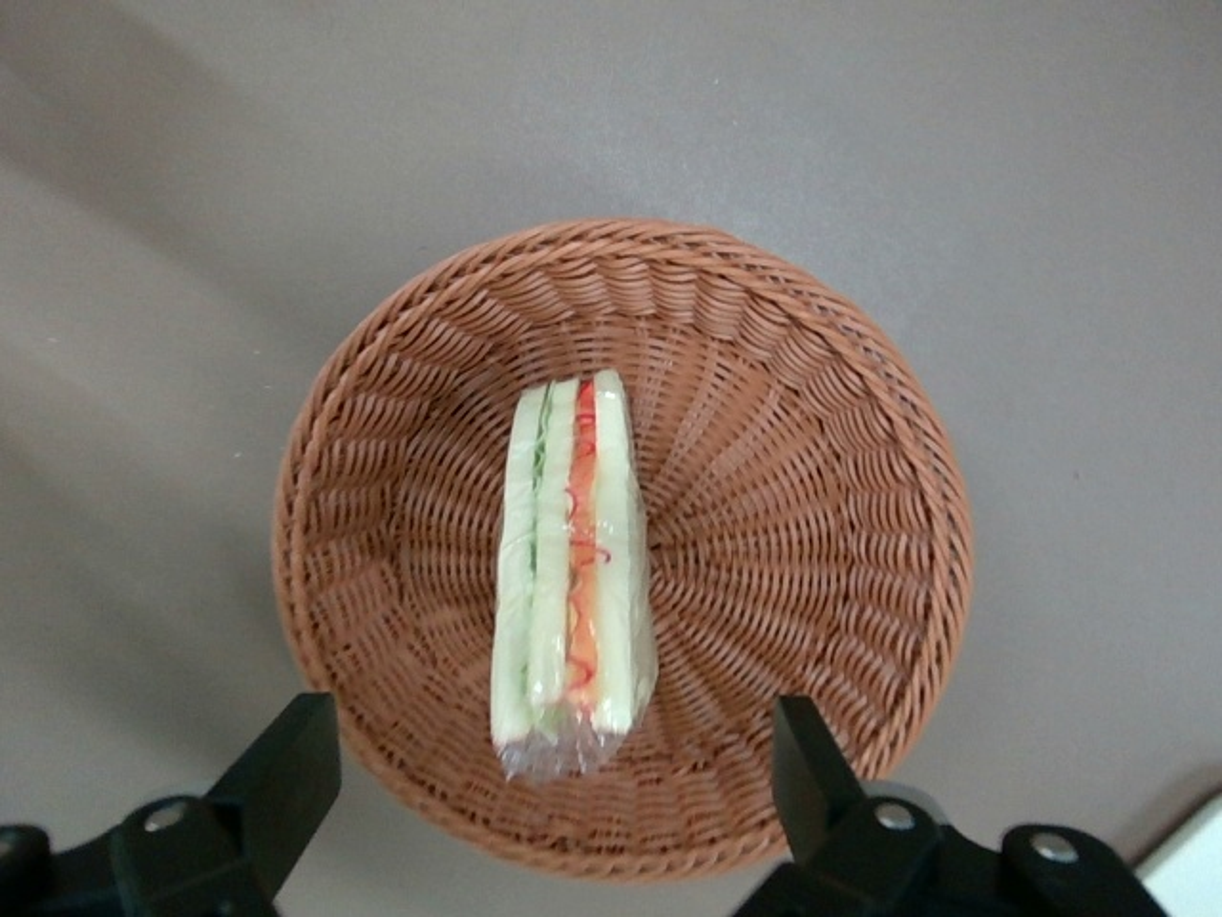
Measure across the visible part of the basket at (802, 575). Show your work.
Real size ~ 28.8 cm
Edge pixels: (351, 749), (892, 346)
Apparent size = sqrt((892 - 351)**2 + (749 - 346)**2) = 675 px
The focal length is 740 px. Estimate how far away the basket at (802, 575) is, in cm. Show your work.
Distance from the camera = focal length * real size / apparent size = 740 * 28.8 / 675 = 31.6 cm
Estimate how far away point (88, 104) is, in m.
0.336
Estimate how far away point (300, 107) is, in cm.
33.0
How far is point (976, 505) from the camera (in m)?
0.349
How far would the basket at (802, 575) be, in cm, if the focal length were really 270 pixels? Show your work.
Distance from the camera = focal length * real size / apparent size = 270 * 28.8 / 675 = 11.5 cm
